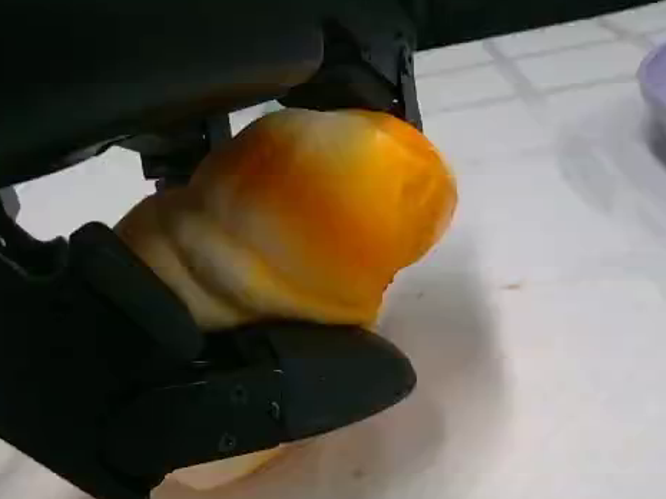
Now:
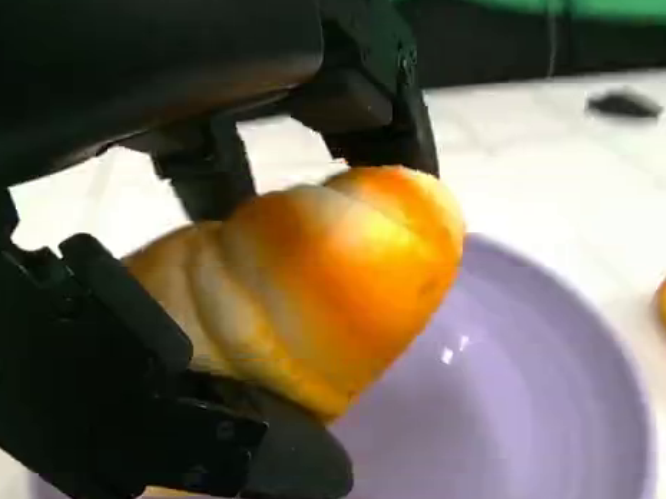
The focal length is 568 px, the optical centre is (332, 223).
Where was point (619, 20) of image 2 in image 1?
out of view
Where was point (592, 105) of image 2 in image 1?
out of view
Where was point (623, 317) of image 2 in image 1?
out of view
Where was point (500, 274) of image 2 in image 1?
out of view
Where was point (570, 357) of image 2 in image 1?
out of view
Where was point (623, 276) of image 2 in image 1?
out of view
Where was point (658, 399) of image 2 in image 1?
out of view
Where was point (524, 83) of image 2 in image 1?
out of view
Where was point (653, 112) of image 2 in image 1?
out of view
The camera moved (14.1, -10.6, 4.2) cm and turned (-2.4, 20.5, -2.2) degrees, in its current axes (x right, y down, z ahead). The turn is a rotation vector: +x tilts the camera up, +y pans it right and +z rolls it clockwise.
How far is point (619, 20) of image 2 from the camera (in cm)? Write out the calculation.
In image 1: out of view, so can't triangulate
Estimated depth ≈ 48.2 cm
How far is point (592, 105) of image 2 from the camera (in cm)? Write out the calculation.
In image 1: out of view, so can't triangulate
Estimated depth ≈ 46.1 cm
